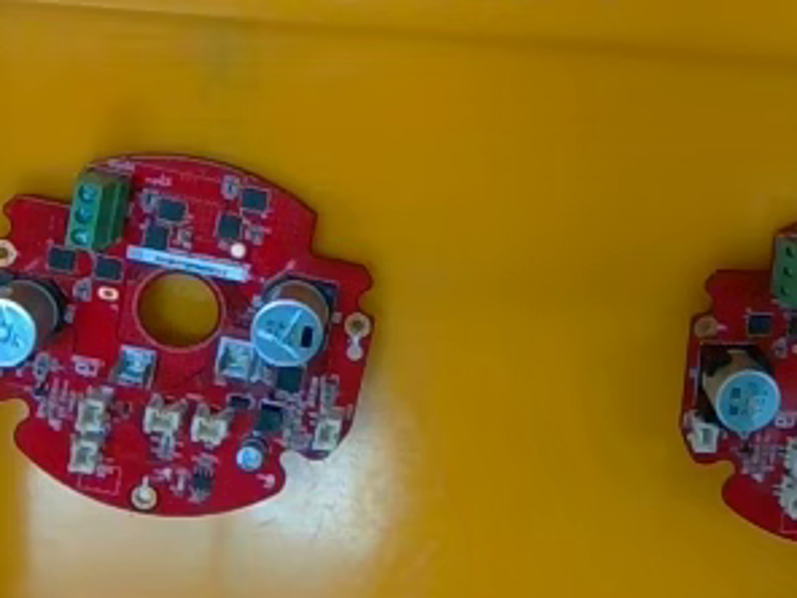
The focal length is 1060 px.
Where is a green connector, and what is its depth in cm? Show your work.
Position in the image: (98, 208)
Edge pixels: (92, 248), (105, 173)
Size in the image = sqrt((105 - 92)^2 + (248 - 173)^2) = 76 px
True size: about 1.7 cm
Distance = focal length * true size / size in the image = 1060 * 1.7 / 76 = 23.7 cm
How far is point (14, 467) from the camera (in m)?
0.27
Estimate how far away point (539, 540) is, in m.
0.29
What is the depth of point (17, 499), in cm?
27.8
